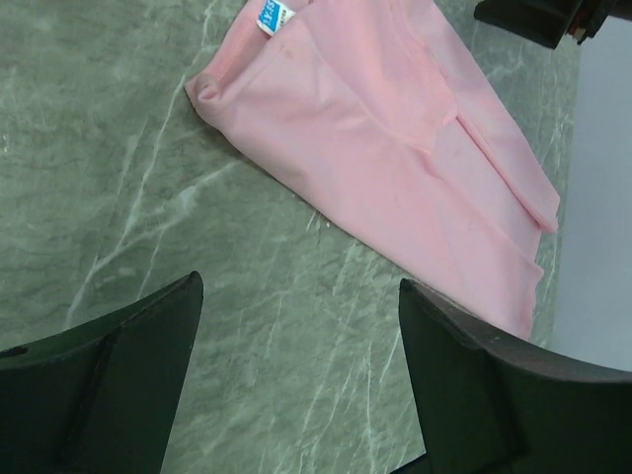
The gap between the jaw tips and the pink t-shirt at pixel (x=395, y=129) is about 26.2 centimeters.
